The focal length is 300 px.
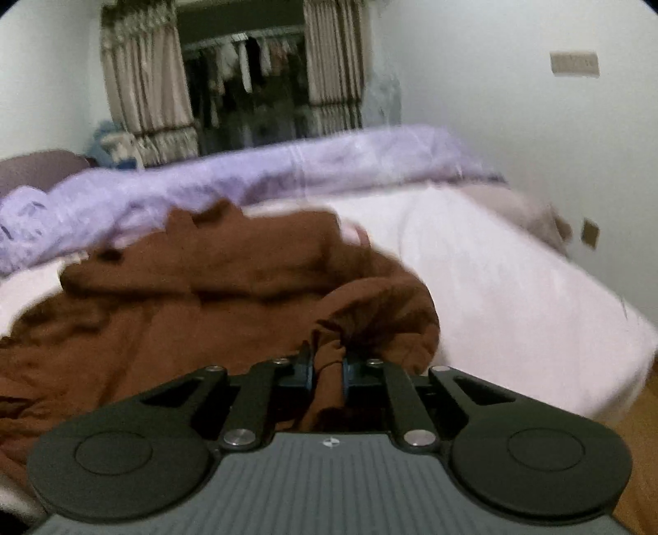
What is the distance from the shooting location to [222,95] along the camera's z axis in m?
2.86

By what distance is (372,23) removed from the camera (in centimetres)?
216.4

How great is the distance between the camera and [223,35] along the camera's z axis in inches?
93.37

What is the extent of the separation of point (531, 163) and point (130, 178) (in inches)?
87.45

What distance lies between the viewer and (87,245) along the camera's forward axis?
0.61 m

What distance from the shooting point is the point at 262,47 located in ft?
8.32

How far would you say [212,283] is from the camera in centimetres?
31.9

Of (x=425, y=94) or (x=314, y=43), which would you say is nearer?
(x=425, y=94)

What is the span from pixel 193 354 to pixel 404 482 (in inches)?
9.54

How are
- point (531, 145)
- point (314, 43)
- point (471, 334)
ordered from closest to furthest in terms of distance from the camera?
point (471, 334) < point (531, 145) < point (314, 43)

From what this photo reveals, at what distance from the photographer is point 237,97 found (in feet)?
9.62

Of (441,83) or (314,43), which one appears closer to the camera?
(441,83)

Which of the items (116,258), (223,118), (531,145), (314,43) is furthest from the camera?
(223,118)

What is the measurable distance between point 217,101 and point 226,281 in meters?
3.51

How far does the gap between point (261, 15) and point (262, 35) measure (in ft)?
0.79

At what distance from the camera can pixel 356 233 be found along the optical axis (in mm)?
495

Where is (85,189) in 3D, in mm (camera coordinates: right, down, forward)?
(-1370, -472, 1246)

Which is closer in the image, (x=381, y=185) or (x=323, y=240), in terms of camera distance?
(x=323, y=240)

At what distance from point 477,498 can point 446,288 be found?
31.1cm

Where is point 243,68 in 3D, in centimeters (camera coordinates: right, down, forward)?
(-91.5, -211.8, 255.0)

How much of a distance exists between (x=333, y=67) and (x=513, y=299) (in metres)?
2.72

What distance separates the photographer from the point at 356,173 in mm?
706

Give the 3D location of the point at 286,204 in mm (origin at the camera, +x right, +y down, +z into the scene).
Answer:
(-102, -155, 671)
